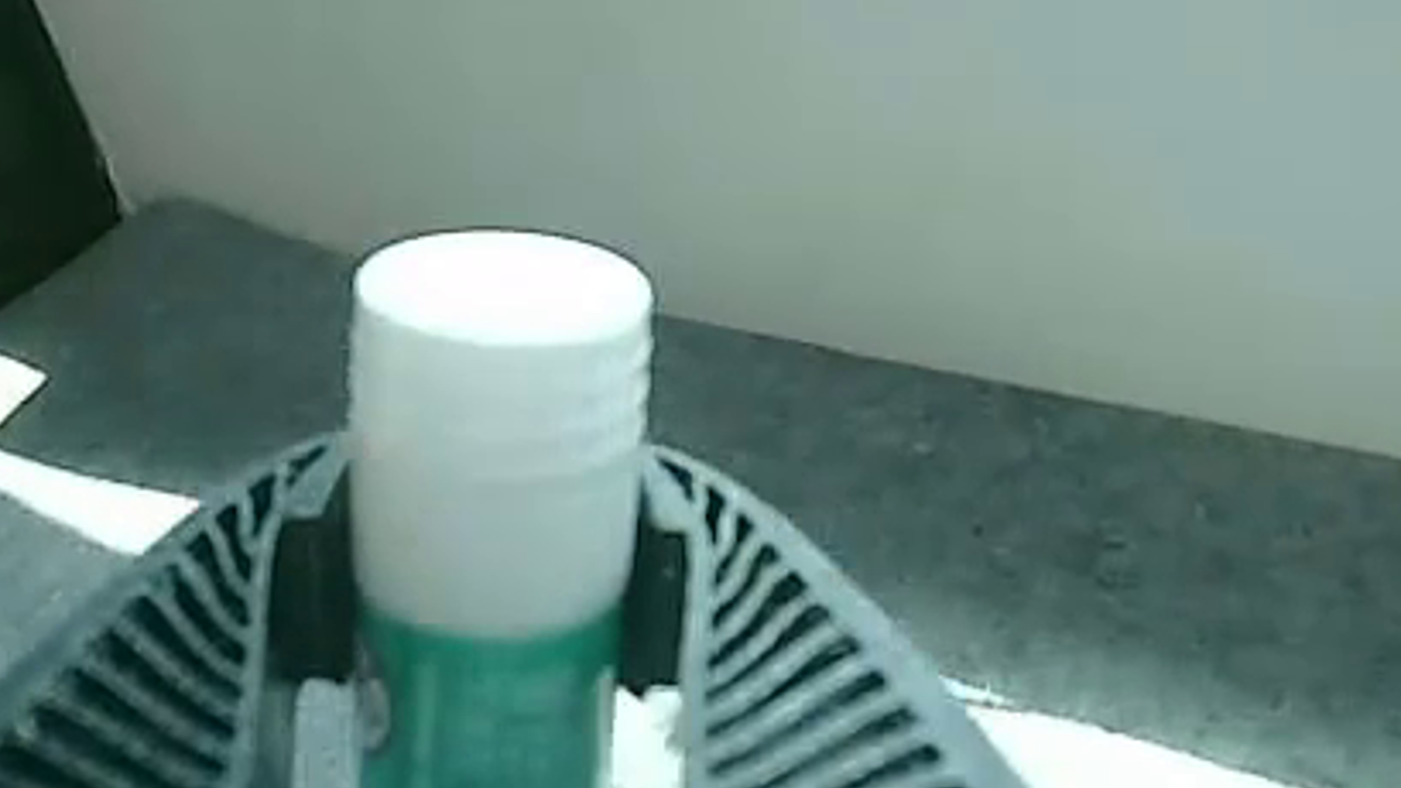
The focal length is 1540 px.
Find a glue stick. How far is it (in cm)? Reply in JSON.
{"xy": [501, 340], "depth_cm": 10.4}
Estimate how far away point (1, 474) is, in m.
0.60
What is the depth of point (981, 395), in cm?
50.5
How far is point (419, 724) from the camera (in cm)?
11.3
